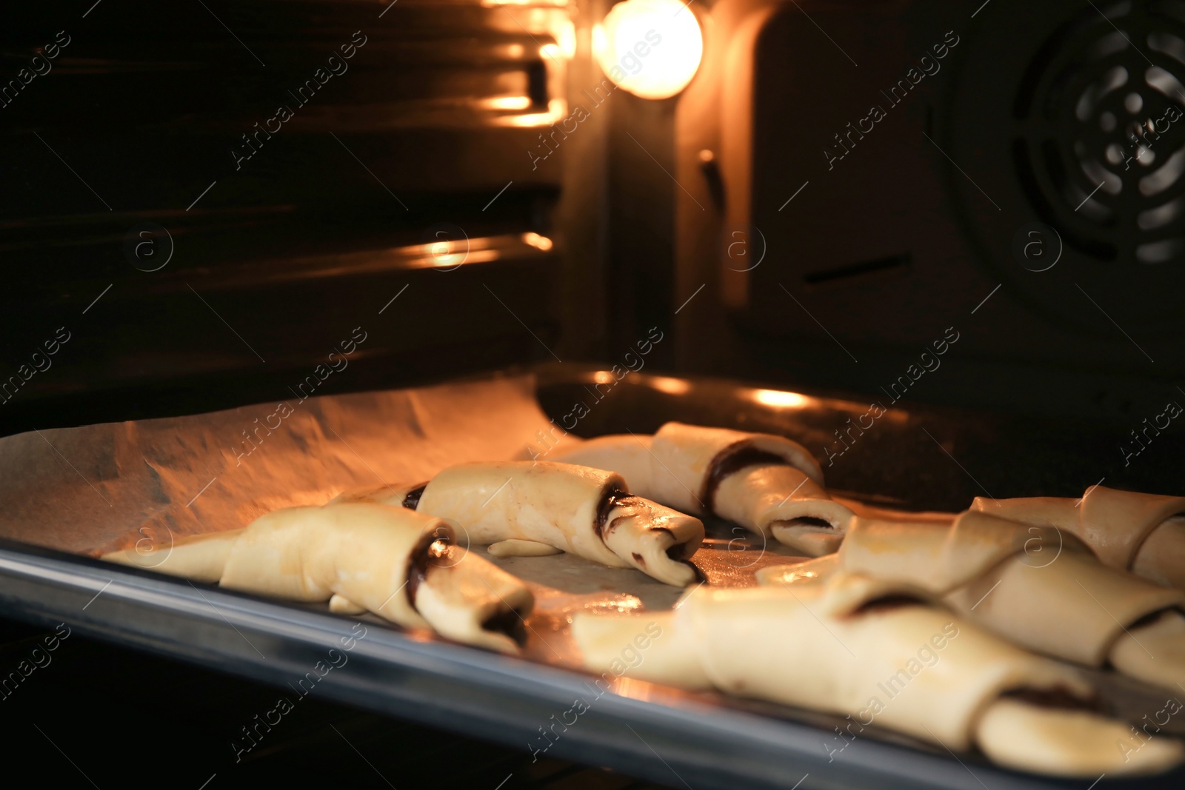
How far away does the crescent-shaped dough roll at pixel (x=363, y=570) sit from the point where this was shot?
45.5 cm.
